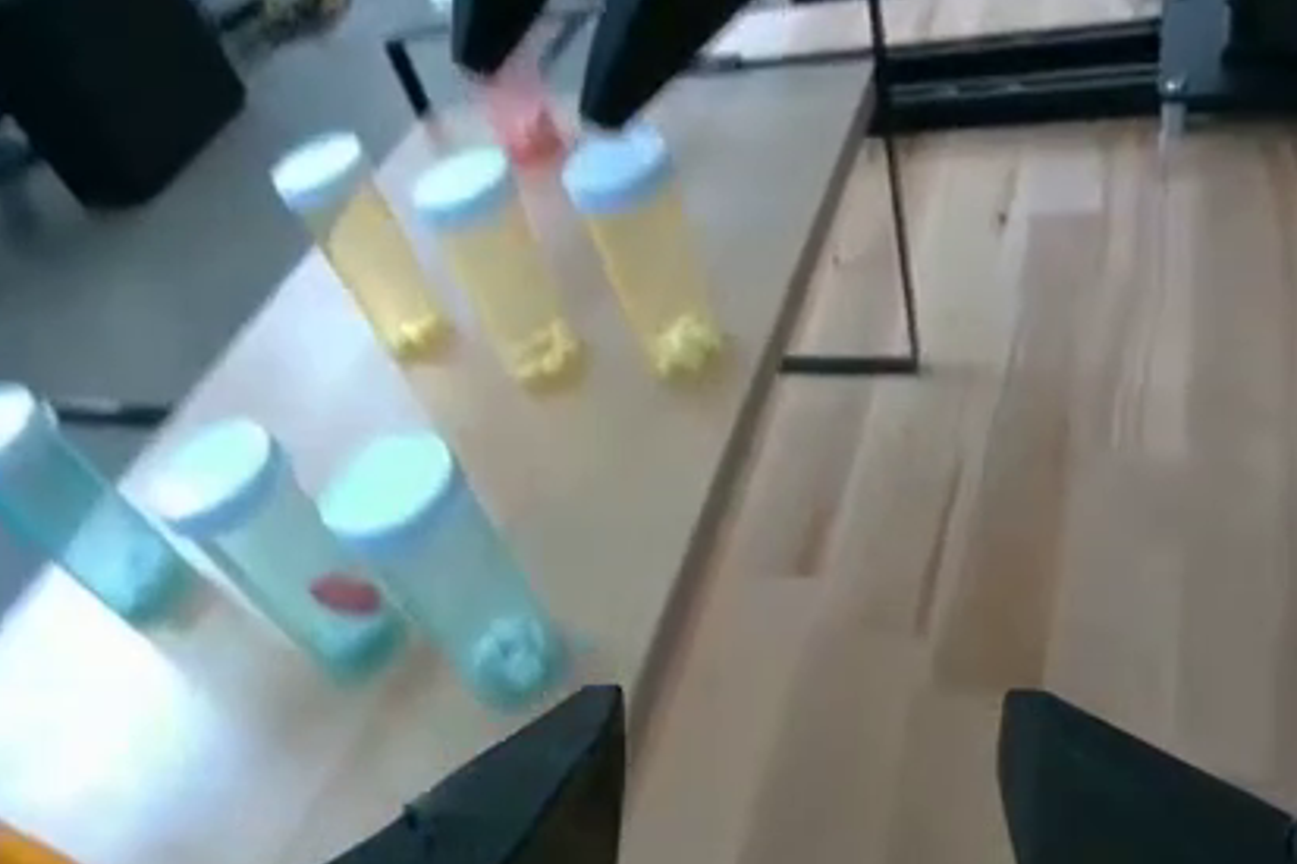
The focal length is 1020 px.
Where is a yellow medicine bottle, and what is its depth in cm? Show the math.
Pixel: (617, 171)
Endpoints: (607, 267), (691, 243)
Size in pixels = sqrt((691 - 607)^2 + (267 - 243)^2) = 87 px
Physical size ≈ 2.2 cm
Depth = focal length * physical size / size in pixels = 1020 * 2.2 / 87 = 25.8 cm
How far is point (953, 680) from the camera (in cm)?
36.7
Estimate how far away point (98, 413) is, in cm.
217.9
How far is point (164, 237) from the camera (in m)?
2.643
